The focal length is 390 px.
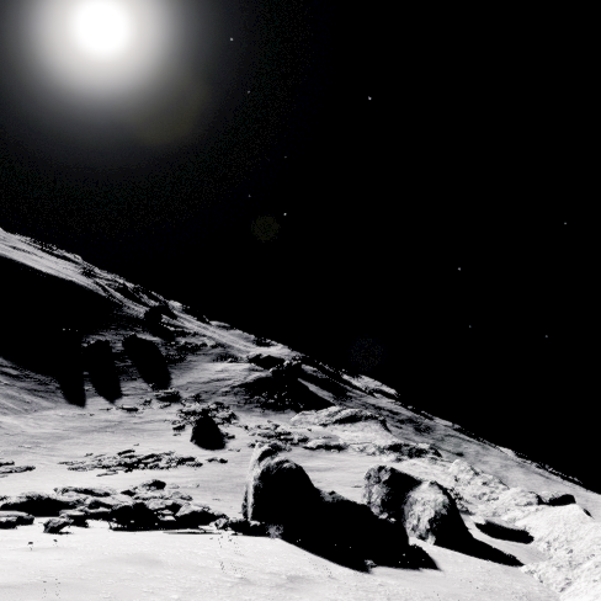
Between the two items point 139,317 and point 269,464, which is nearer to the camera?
point 269,464

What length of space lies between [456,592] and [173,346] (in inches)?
2431

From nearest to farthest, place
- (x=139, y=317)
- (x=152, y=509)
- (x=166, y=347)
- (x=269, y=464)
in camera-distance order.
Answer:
(x=269, y=464) → (x=152, y=509) → (x=166, y=347) → (x=139, y=317)

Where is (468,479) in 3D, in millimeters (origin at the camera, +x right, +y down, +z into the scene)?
(10513, 11298, 24858)

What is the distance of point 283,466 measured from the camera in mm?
8621

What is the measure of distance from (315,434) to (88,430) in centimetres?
1913

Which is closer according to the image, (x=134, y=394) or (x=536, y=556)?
(x=536, y=556)

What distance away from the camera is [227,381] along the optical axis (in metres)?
51.1

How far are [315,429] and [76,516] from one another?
30.8m

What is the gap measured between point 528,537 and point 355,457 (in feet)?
51.3

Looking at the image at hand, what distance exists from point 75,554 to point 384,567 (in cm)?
493

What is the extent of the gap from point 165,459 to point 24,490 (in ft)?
27.1

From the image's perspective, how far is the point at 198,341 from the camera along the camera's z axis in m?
69.1

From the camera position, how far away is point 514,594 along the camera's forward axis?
22.4ft

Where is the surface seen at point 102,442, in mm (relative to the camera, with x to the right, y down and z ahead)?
(-15038, 10976, 30882)

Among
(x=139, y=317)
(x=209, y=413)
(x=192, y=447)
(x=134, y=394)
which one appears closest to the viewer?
(x=192, y=447)

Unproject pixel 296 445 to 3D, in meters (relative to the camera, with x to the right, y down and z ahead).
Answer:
(-0.31, 11.62, 31.80)

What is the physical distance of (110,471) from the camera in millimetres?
22749

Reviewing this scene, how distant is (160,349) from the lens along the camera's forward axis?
61537 millimetres

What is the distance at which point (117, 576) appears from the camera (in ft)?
13.8

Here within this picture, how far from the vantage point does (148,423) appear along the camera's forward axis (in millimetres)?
37279

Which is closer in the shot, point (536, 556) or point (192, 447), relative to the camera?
point (536, 556)

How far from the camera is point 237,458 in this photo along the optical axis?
2657 cm
